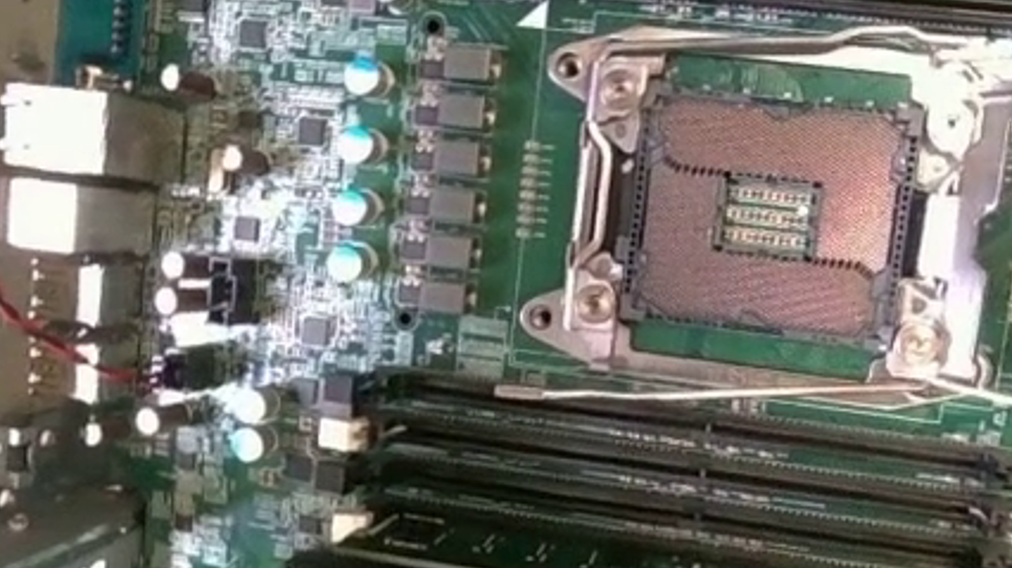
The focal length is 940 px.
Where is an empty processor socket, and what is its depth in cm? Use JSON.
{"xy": [763, 219], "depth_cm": 20.2}
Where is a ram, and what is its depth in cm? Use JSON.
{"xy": [680, 557], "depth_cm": 20.5}
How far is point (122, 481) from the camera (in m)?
0.23
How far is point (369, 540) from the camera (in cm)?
19.4
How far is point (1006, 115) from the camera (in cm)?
18.1
